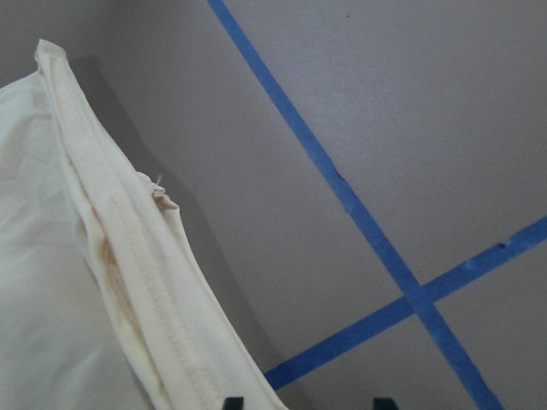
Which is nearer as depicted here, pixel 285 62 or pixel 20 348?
pixel 20 348

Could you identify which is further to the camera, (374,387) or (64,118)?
(64,118)

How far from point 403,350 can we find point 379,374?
0.017 meters

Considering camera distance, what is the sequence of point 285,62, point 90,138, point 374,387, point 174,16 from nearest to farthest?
point 374,387, point 90,138, point 285,62, point 174,16

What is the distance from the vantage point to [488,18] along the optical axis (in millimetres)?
258

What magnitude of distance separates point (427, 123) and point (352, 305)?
118 millimetres

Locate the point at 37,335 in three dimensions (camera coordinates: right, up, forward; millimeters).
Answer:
(-132, -73, 219)

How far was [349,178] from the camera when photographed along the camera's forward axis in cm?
23.3

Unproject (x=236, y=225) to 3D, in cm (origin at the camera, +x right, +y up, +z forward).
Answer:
(-2.3, -1.3, 23.5)

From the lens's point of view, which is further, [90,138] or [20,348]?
[90,138]

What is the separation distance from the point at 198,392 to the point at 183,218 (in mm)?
101

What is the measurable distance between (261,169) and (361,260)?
0.268ft

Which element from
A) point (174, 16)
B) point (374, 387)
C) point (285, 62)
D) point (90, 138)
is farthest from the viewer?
point (174, 16)

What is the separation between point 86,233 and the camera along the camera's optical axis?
0.230 meters

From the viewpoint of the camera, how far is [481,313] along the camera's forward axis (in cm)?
19.3

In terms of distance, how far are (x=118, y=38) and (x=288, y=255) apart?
0.741 feet

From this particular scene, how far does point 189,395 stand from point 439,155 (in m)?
0.184

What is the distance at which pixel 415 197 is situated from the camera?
222 millimetres

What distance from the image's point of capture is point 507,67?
0.242 m

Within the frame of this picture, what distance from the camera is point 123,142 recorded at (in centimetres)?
27.3

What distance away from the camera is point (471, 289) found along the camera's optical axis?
0.650 ft

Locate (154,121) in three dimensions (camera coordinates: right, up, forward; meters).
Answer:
(-0.084, 0.057, 0.275)

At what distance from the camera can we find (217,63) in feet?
0.932
